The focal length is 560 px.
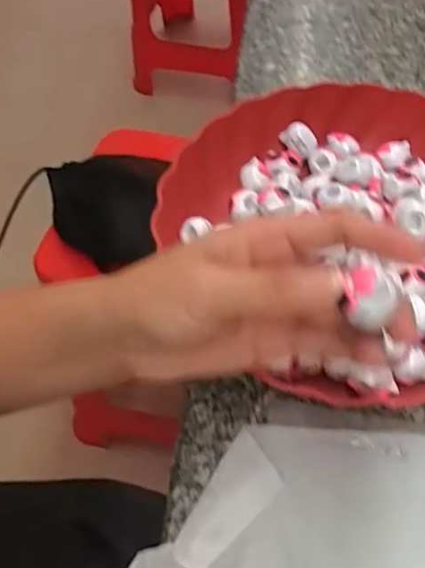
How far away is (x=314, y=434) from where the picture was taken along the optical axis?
0.983 feet

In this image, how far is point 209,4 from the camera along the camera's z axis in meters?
1.96

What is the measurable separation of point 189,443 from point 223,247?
0.449 feet

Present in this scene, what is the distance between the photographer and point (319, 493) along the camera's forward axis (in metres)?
0.28

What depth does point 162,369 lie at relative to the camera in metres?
0.25

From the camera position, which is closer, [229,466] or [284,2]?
[229,466]

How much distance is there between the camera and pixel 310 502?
0.917 ft

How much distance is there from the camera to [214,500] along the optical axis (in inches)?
11.27

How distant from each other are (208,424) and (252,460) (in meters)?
0.04

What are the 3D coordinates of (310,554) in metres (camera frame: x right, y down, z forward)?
(0.048, 0.130, 0.267)

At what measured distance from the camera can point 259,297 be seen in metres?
0.21

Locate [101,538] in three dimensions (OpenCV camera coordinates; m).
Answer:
(-0.072, 0.170, 0.389)

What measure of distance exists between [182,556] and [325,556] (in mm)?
69

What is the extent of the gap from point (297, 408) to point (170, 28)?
2051mm

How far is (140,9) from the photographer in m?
1.59

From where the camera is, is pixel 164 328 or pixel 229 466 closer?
pixel 164 328

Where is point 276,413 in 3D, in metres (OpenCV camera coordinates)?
(0.037, 0.073, 0.315)

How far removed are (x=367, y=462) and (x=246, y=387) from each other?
80 mm

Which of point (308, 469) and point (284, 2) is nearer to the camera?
point (308, 469)

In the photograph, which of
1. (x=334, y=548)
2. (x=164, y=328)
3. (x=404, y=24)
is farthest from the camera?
(x=404, y=24)

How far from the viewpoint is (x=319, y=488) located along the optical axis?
0.28 m

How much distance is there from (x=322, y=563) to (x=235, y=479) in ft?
0.19

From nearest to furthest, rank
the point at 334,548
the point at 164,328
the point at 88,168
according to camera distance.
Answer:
the point at 164,328
the point at 334,548
the point at 88,168
